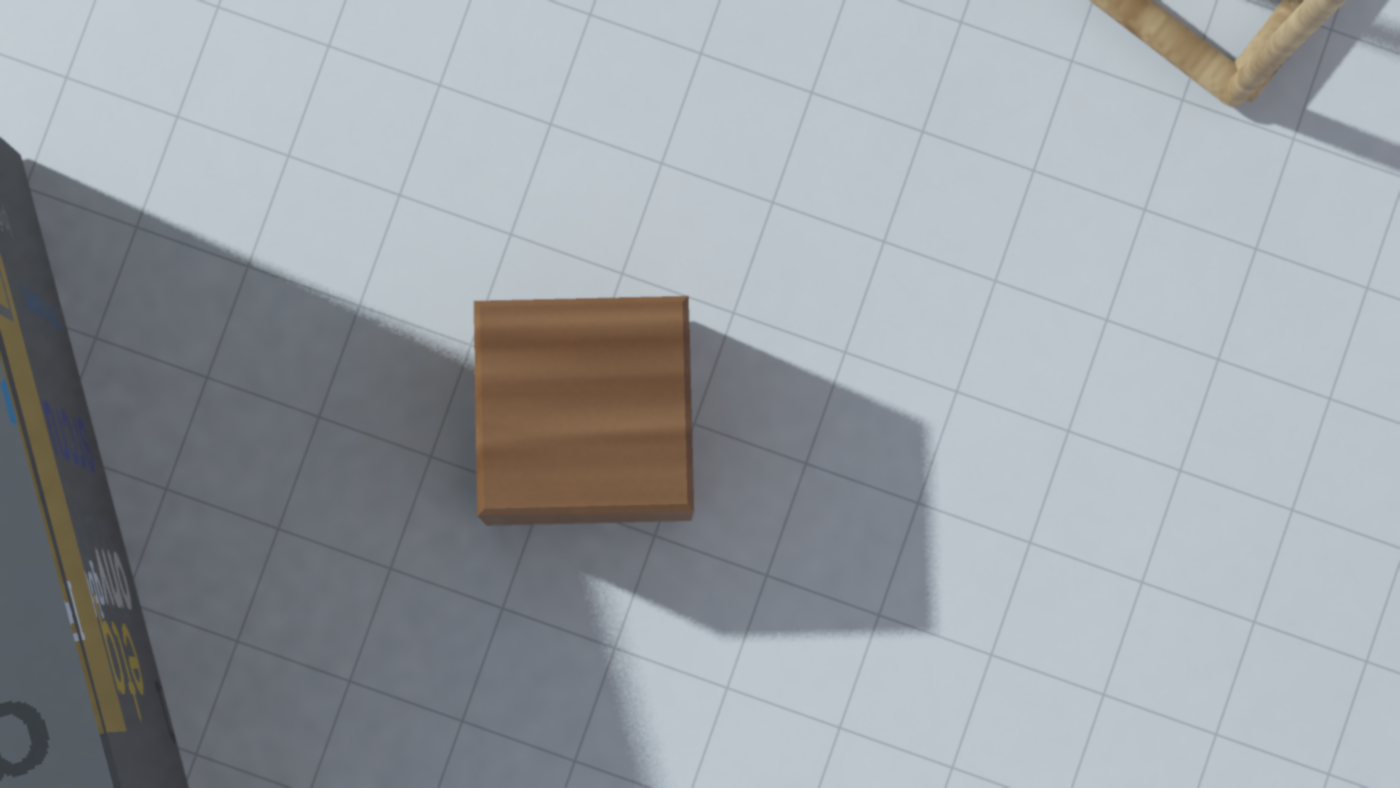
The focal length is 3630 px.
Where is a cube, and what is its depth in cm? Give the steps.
Position in the image: (583, 410)
Endpoints: (580, 298), (586, 522)
Size in the image = √((586 - 580)² + (522 - 298)²) = 224 px
Actual size ≈ 3.0 cm
Depth = focal length × actual size / size in the image = 3630 × 3.0 / 224 = 48.6 cm
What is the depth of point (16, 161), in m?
0.500
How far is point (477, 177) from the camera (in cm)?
50.9
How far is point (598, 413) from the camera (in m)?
0.478
